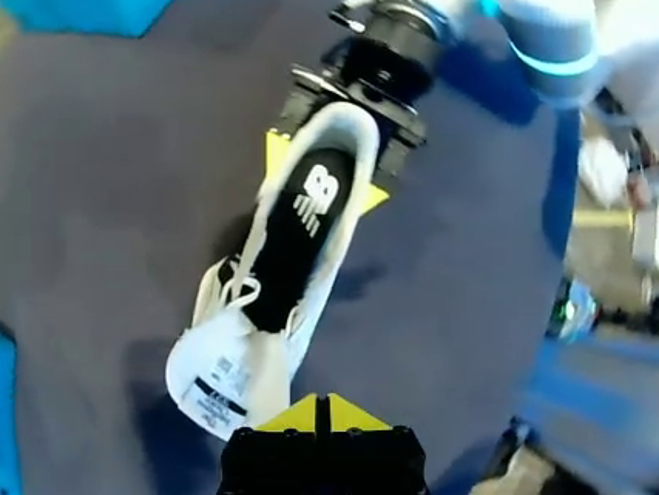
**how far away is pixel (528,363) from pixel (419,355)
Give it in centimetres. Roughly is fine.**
They're about 18 cm apart.

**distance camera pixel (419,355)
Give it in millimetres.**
Roughly 333 mm from the viewpoint.

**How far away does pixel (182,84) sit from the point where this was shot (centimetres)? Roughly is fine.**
Approximately 31 cm.

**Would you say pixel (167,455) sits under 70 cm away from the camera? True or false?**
true

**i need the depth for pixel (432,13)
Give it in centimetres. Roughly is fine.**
Pixel (432,13) sits about 22 cm away.

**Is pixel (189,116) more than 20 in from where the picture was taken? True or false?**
false

